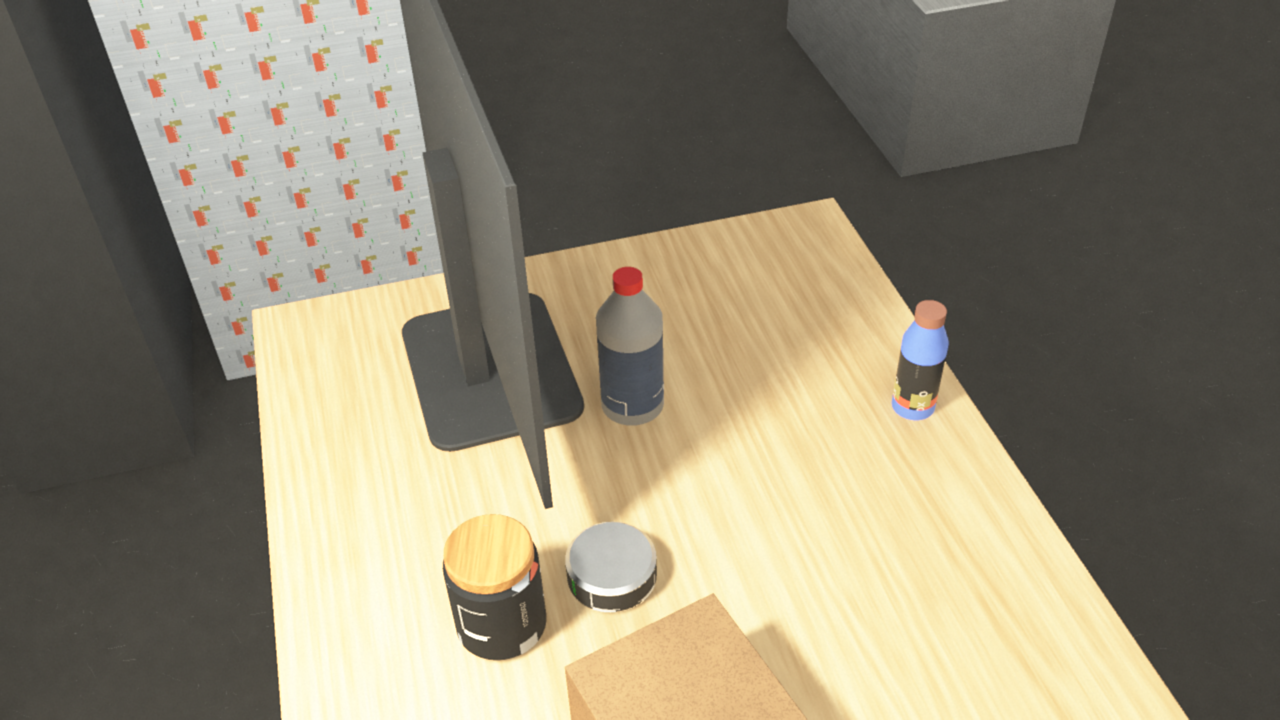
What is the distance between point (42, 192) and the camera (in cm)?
169.8

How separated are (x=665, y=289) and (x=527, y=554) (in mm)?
508

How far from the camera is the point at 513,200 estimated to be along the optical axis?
2.807 ft

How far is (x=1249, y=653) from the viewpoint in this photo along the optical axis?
177.4 cm

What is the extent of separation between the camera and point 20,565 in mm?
1946

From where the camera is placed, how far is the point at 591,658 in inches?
38.46

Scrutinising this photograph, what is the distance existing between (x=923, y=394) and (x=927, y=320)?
96mm

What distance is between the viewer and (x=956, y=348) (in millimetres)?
2261

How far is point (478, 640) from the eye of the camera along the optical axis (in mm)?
1056

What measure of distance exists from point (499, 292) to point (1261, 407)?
1646mm

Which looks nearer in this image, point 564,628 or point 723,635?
point 723,635

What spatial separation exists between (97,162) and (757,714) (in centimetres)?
141.5

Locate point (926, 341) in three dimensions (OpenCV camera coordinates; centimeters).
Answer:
(28.8, -1.9, 121.0)

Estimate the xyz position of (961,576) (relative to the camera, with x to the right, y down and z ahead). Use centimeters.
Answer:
(30.3, 20.4, 113.4)

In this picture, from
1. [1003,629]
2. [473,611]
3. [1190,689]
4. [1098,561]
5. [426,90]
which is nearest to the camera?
[473,611]

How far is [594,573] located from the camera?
3.622 ft

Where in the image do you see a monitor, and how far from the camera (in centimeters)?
(478, 275), 118.8 centimeters

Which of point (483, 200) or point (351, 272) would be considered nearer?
point (483, 200)
